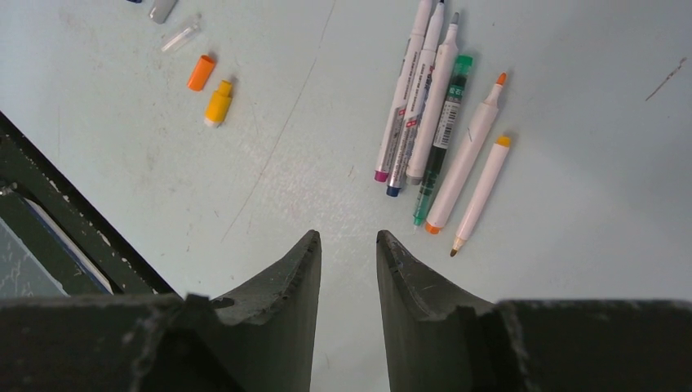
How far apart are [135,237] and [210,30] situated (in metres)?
0.24

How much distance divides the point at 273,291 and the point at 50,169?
0.49 meters

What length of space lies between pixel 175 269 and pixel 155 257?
0.03m

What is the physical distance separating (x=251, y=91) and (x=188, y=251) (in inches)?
6.92

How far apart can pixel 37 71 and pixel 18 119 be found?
77mm

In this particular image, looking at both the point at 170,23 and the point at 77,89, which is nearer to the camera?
the point at 170,23

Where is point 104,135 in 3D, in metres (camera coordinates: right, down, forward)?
(-0.262, -0.066, 0.372)

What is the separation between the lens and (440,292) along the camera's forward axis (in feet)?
0.27

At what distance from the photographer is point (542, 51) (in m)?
0.21

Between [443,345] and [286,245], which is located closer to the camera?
[443,345]

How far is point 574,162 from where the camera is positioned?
0.694 ft

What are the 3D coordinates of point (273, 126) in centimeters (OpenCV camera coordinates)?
(-6.2, -5.8, 28.9)

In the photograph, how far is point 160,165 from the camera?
0.35 metres

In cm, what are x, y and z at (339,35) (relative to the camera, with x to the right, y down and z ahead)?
(-0.7, -11.6, 25.3)

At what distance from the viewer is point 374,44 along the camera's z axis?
0.804 feet

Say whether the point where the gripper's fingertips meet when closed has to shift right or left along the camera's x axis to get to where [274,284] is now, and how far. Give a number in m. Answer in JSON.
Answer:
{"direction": "left", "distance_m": 0.018}

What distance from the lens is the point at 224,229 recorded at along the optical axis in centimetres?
33.1

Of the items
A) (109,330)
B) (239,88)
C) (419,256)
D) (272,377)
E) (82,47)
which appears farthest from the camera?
(82,47)

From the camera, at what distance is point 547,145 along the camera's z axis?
215mm

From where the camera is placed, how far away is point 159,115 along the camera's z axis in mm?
336

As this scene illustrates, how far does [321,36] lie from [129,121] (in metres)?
0.23

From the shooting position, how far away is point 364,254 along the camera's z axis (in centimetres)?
27.9

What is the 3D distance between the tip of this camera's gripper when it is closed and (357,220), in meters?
0.13

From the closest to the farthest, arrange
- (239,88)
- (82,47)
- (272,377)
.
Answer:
1. (272,377)
2. (239,88)
3. (82,47)

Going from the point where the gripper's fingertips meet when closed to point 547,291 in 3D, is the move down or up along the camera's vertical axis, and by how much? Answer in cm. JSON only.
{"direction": "down", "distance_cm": 4.5}

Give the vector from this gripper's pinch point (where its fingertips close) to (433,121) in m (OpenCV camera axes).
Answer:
(0.056, -0.067, 0.081)
